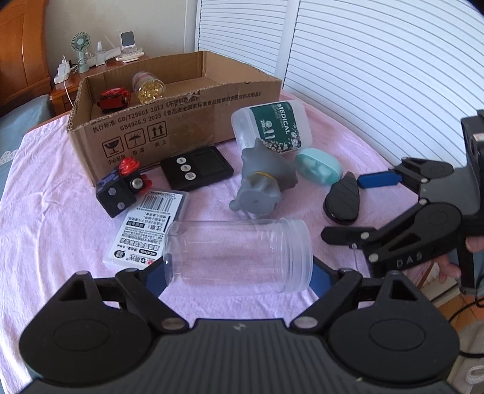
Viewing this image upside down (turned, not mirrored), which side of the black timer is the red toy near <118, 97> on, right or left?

Right.

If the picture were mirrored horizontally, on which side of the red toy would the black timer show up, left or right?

Left.

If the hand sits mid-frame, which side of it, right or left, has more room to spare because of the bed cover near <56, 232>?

Right.

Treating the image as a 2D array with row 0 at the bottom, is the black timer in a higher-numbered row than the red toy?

No.

